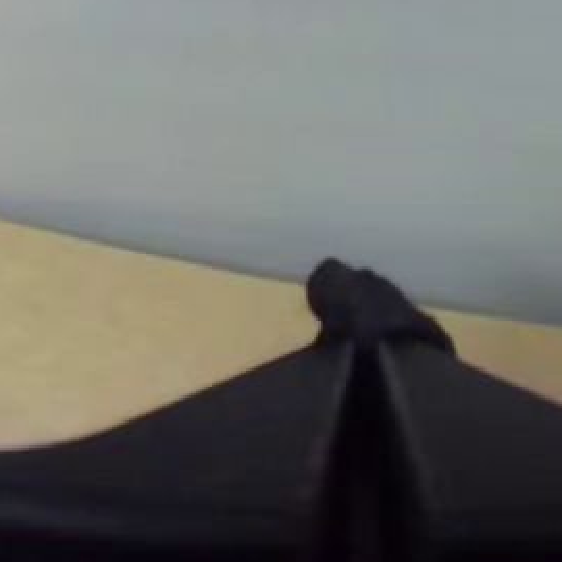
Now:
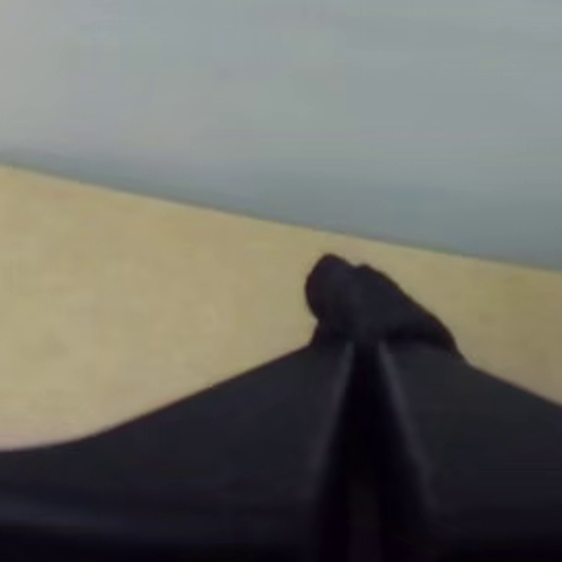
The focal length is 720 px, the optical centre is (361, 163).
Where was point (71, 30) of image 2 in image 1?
[24, 67]
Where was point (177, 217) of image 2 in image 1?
[142, 266]
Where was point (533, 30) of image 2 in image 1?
[522, 65]
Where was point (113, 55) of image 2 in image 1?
[68, 93]
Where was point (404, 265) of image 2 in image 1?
hidden
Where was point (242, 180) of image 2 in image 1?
[210, 225]
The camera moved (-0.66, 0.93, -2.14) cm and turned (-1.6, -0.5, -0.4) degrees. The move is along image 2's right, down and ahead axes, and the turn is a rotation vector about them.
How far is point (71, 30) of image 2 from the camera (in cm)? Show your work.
Match in image 1: (24, 67)
Lens distortion: too large to triangulate
Estimated depth ≈ 25.3 cm
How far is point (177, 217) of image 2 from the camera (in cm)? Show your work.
Match in image 1: (142, 266)
Lens distortion: too large to triangulate
Estimated depth ≈ 28.9 cm
